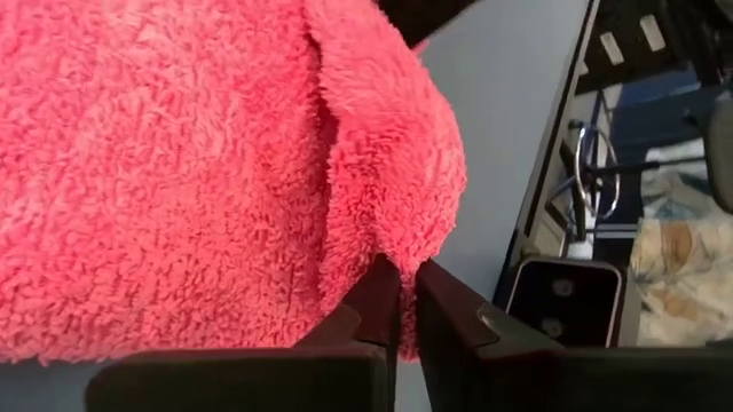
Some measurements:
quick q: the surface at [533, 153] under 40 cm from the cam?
yes
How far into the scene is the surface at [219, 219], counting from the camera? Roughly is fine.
10 cm
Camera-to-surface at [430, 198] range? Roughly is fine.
10 cm
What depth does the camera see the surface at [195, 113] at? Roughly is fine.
10 cm
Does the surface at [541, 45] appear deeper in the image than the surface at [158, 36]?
yes
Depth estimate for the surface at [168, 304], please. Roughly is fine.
9 cm
